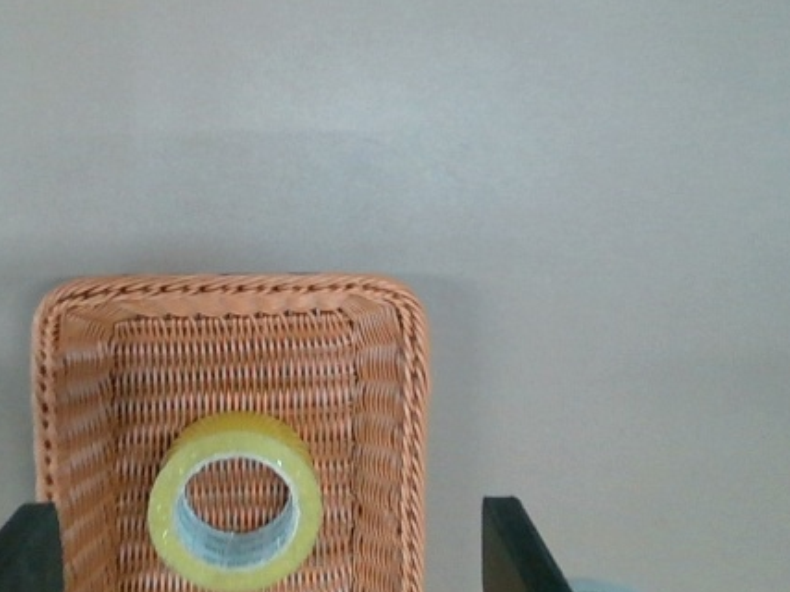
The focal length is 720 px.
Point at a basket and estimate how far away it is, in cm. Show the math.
Position in the image: (139, 354)
Endpoints: (39, 483), (422, 483)
Apparent size = 422 - 39 = 383 px
True size: about 24.1 cm
Depth = focal length * true size / apparent size = 720 * 24.1 / 383 = 45.3 cm
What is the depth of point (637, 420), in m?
0.527
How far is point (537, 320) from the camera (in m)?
0.516
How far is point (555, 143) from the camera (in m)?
0.507
